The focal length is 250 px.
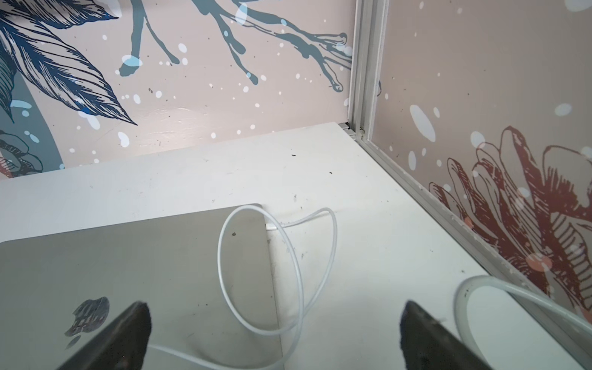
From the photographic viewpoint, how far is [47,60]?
36.1 cm

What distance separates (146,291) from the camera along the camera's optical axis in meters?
0.214

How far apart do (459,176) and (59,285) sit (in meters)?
0.467

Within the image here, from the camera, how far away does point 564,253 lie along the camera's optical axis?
27.4cm

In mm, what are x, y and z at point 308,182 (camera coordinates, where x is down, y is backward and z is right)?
(-4, -358, 16)

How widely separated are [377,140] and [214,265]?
15.80 inches

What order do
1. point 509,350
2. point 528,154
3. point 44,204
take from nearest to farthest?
point 509,350
point 528,154
point 44,204

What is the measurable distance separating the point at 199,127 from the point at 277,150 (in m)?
0.172

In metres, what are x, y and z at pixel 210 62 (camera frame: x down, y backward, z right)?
(-0.209, -0.440, -0.157)

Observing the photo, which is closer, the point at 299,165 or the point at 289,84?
the point at 299,165

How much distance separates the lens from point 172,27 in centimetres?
39.7

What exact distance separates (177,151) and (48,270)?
0.805 ft

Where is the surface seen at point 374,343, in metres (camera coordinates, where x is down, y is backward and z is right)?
(0.108, -0.200, 0.056)

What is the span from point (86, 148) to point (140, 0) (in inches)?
10.39

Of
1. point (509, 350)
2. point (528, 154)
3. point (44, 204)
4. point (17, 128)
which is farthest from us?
point (17, 128)

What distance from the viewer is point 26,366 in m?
0.168

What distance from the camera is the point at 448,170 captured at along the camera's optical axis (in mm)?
377

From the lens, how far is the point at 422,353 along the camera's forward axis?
0.088 meters

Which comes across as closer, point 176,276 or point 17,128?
point 176,276

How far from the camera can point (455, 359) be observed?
2.93 inches

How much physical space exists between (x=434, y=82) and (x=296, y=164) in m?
0.219

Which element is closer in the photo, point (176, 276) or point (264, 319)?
point (264, 319)

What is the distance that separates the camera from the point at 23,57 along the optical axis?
34.9 cm
